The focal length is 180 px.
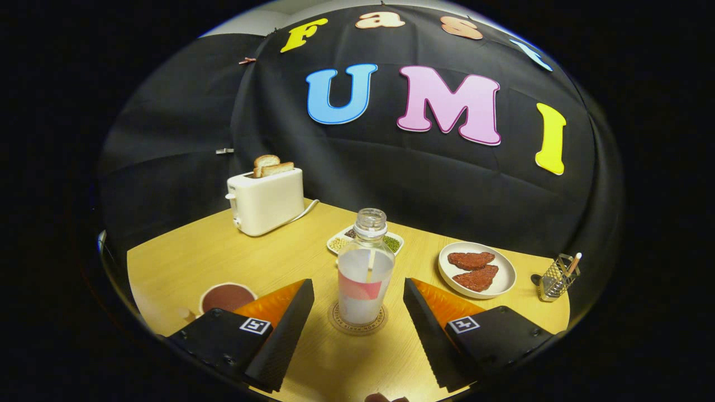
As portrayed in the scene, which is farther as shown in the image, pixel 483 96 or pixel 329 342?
pixel 483 96

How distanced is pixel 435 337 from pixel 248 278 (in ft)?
1.09

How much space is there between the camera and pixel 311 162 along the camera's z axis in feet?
2.35

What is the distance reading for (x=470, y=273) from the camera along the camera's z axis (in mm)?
311

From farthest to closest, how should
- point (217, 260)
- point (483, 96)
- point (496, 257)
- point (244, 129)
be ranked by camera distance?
point (244, 129)
point (483, 96)
point (496, 257)
point (217, 260)

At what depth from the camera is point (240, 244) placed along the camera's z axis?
375 millimetres

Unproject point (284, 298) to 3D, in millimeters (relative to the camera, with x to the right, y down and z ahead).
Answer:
(-55, 72, 104)

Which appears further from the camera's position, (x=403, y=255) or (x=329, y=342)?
(x=403, y=255)

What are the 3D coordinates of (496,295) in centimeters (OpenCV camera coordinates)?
(24.6, 18.4, 23.0)

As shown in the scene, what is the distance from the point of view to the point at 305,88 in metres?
0.60

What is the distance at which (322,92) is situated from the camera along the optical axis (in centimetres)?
58.9

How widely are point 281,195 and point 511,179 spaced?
2.304 ft

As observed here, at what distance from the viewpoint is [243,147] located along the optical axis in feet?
2.77

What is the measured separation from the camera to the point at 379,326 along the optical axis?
20.0 cm

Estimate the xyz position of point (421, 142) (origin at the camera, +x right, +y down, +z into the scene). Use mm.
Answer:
(187, -242, 532)

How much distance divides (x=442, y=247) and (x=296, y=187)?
0.44 m

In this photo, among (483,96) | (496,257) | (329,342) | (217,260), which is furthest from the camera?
(483,96)

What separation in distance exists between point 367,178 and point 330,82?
491mm

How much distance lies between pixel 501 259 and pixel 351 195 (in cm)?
56.2

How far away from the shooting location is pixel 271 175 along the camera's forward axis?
424 mm

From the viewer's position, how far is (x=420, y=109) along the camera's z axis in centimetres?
49.2

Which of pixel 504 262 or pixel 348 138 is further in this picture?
pixel 348 138

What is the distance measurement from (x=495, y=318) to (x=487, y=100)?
665 millimetres
